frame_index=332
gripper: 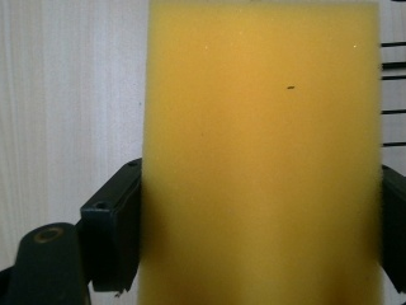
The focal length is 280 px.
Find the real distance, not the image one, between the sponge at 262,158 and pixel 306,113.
About 0.7in

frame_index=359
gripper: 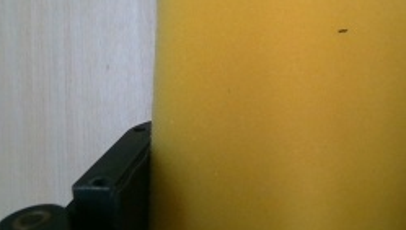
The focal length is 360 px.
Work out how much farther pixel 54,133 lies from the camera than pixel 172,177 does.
About 4.6in

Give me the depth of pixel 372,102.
About 2.8in

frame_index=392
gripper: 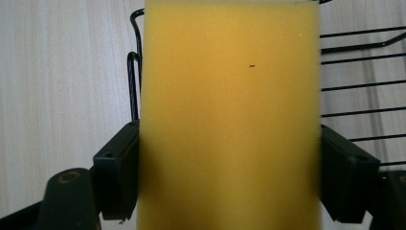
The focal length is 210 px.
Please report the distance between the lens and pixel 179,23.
About 3.0in

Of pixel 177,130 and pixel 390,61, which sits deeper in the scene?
Pixel 390,61

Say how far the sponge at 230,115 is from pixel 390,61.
About 7.0in

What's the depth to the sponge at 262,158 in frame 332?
About 2.9in

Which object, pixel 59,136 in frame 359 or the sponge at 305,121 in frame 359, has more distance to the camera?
Pixel 59,136 in frame 359

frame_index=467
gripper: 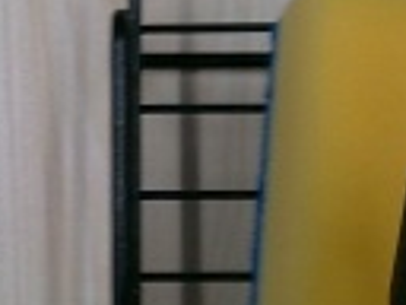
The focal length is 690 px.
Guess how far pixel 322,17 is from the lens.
About 4.8in

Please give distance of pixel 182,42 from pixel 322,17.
About 2.6in

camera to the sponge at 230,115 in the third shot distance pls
About 3.0in

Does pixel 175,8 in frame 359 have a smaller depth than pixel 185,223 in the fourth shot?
Yep

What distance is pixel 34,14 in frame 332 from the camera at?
About 7.7in

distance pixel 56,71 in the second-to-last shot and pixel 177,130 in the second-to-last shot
About 6.4in

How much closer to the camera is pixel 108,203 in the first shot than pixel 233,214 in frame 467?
4.4in

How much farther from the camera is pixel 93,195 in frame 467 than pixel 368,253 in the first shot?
4.1in

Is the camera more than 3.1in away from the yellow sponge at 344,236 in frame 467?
Yep

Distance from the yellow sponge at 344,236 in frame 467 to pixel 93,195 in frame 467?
About 3.1in

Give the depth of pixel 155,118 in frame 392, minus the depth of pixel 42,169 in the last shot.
-3.9in

